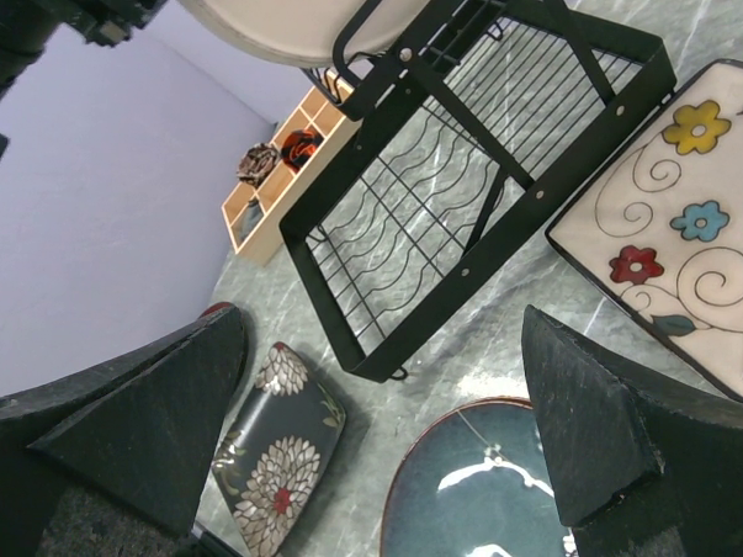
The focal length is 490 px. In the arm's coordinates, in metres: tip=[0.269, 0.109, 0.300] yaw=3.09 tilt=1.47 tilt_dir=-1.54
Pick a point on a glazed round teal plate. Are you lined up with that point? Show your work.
Glazed round teal plate: at (470, 494)
Spot straight below the gripper: (654, 453)
Gap right in the picture ~ -0.147 m
Gap up in the picture ~ -0.016 m
Picture right, in the arm's axes = (cos(yaw), sin(yaw)) = (cos(3.09), sin(3.09)) = (-0.999, 0.052)
Picture up, in the arm's axes = (-sin(yaw), cos(yaw)) = (-0.052, -0.999)
Move = gap right * picture right + gap up * picture up = -0.147 * (-0.999, 0.052) + (-0.016) * (-0.052, -0.999) = (0.148, 0.008) m
Target = tip + move = (0.269, 0.109) + (0.148, 0.008) = (0.417, 0.117) m
Distance to move = sqrt(0.148**2 + 0.008**2) = 0.148 m
Lined up (within 0.02 m)? 0.148 >= 0.02, so no
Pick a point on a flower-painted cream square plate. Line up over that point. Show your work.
Flower-painted cream square plate: at (673, 229)
Spot straight below the gripper: (654, 453)
Gap right in the picture ~ 0.056 m
Gap up in the picture ~ 0.162 m
Picture right, in the arm's axes = (cos(yaw), sin(yaw)) = (cos(3.09), sin(3.09)) = (-0.999, 0.052)
Picture up, in the arm's axes = (-sin(yaw), cos(yaw)) = (-0.052, -0.999)
Move = gap right * picture right + gap up * picture up = 0.056 * (-0.999, 0.052) + 0.162 * (-0.052, -0.999) = (-0.064, -0.159) m
Target = tip + move = (0.269, 0.109) + (-0.064, -0.159) = (0.205, -0.050) m
Distance to move = sqrt((-0.064)**2 + (-0.159)**2) = 0.171 m
Already lined up (within 0.02 m)? 0.171 >= 0.02, so no
